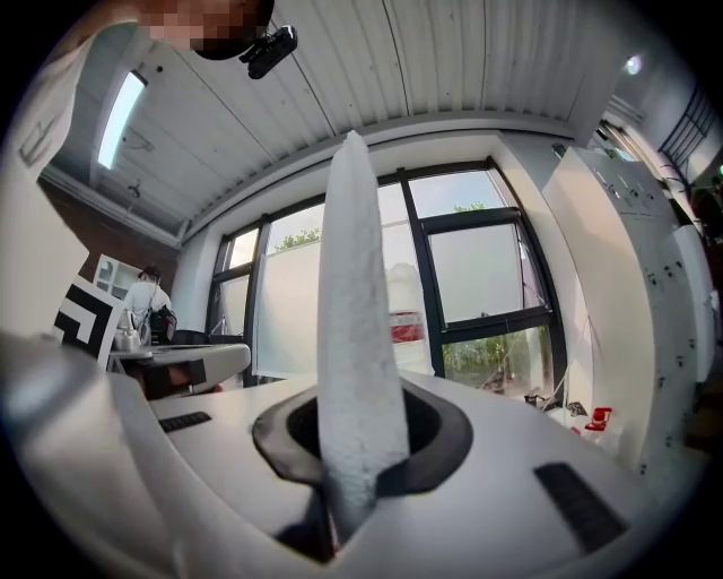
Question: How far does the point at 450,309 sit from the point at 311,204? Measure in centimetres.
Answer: Roughly 171 centimetres

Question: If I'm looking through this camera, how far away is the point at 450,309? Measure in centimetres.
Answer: Roughly 112 centimetres

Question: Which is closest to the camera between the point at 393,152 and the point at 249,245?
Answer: The point at 393,152

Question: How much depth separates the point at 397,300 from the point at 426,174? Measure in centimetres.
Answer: Roughly 85 centimetres

